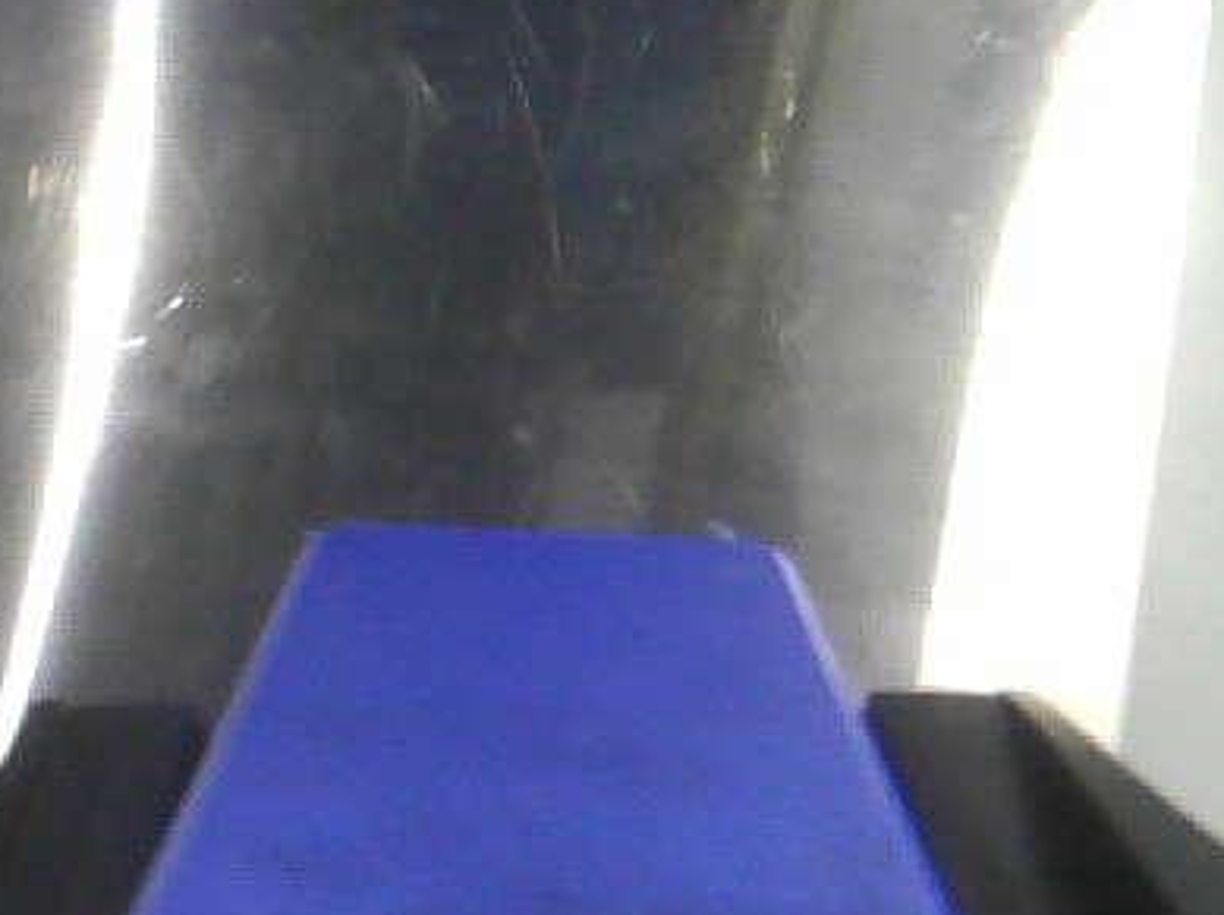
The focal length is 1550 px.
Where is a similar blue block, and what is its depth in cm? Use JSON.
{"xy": [542, 888], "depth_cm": 7.8}
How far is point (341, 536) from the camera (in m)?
0.12
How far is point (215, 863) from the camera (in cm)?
8.0
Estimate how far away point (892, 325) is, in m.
0.24
